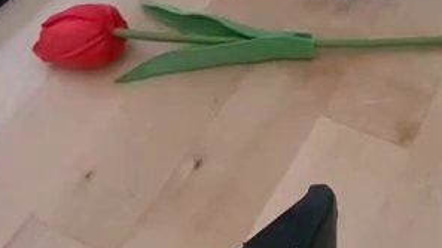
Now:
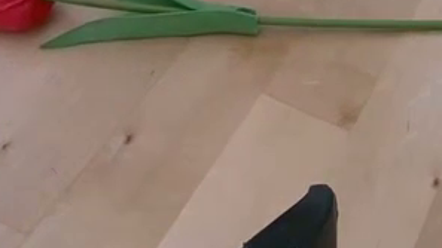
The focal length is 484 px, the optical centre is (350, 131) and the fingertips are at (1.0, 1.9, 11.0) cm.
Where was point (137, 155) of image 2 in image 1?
[206, 179]
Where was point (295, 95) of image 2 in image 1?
[353, 116]
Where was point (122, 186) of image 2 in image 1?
[194, 209]
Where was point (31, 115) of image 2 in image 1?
[110, 145]
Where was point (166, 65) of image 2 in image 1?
[229, 92]
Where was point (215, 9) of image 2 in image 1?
[272, 36]
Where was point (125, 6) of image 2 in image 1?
[190, 39]
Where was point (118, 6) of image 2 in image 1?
[183, 39]
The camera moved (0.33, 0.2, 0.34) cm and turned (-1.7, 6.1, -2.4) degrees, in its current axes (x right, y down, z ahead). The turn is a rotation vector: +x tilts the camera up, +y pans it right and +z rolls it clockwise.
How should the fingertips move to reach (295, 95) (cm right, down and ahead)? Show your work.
In image 1: (353, 116)
Lens distortion: small
Without the rotation = (353, 116) rotated by (1.7, -6.1, 2.4) degrees = (302, 101)
Shift in x = 302 - 295 = 7 px, too small to triangulate
Depth ≈ 23.2 cm
Right of the camera = (x - centre x) * depth / focal length = (295 - 350) * 23.2 / 484 = -2.6 cm
Down from the camera = (y - centre y) * depth / focal length = (95 - 131) * 23.2 / 484 = -1.7 cm
From the fingertips = (right, down, depth) - fingertips = (-2.6, -1.7, 23.2) - (1.0, 1.9, 11.0) = (-3.6, -3.6, 12.2) cm
Between the fingers? no
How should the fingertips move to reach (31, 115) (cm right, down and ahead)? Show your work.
In image 1: (110, 145)
Lens distortion: small, but the parallax is too slight for a reliable depth
Depth ≈ 21.4 cm
Right of the camera ≈ -14.3 cm
Down from the camera ≈ -0.7 cm
From the fingertips = (right, down, depth) - fingertips = (-14.3, -0.7, 21.4) - (1.0, 1.9, 11.0) = (-15.3, -2.6, 10.4) cm
Between the fingers? no
